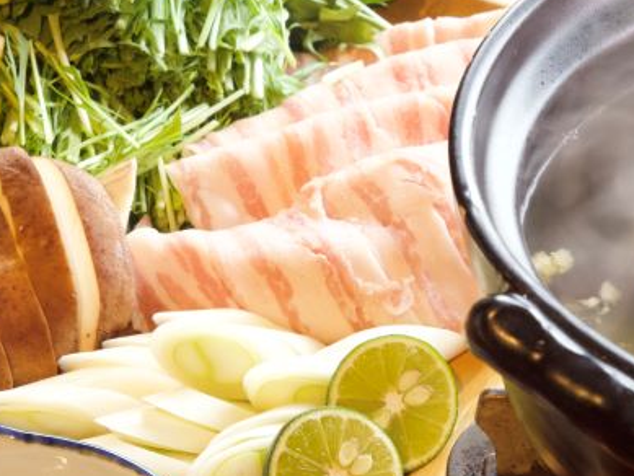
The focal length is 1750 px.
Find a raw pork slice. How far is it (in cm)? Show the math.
Position in the image: (328, 253)
Endpoints: (139, 282), (462, 237)
Size in pixels = sqrt((462 - 139)^2 + (282 - 237)^2) = 326 px
Real size ≈ 13.2 cm
Distance from the camera = focal length * real size / size in pixels = 1750 * 13.2 / 326 = 70.9 cm
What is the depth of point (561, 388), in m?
0.382
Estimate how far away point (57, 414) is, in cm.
64.7
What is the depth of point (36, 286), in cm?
68.3
